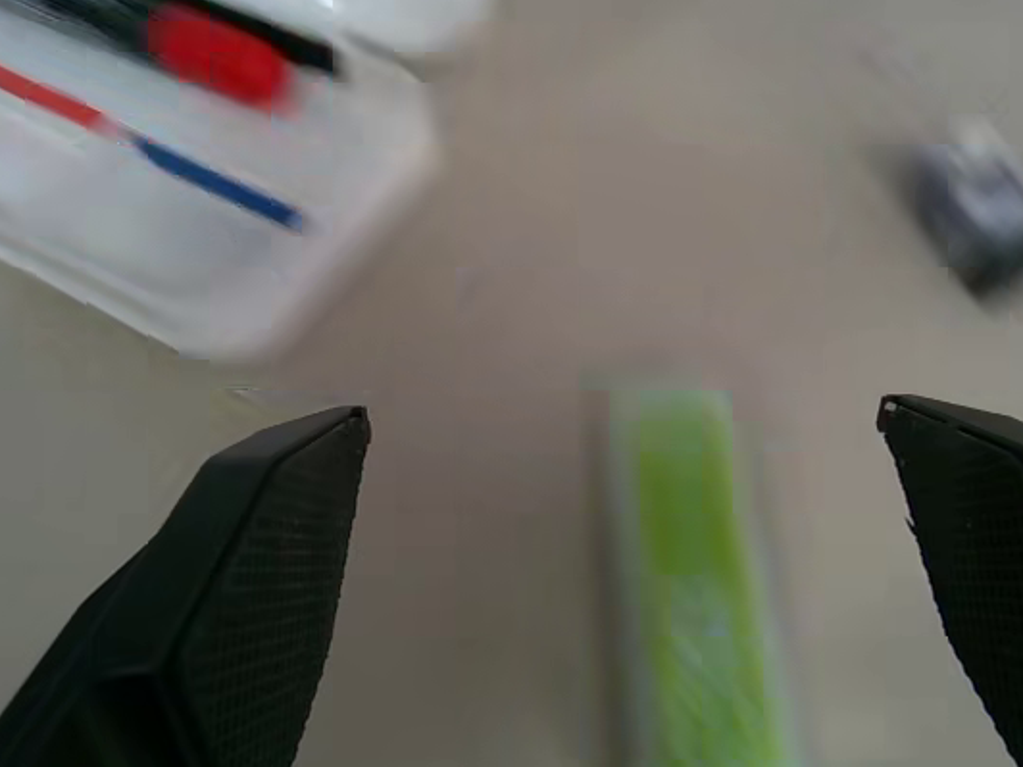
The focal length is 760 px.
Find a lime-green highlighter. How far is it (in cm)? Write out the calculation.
Pixel: (714, 748)
Endpoints: (619, 611), (770, 600)
Size in the image = sqrt((770 - 619)^2 + (611 - 600)^2) = 151 px
True size ≈ 2.9 cm
Depth = focal length * true size / size in the image = 760 * 2.9 / 151 = 14.6 cm
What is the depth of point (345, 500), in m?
0.094
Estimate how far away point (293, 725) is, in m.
0.074
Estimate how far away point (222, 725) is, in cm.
6.0
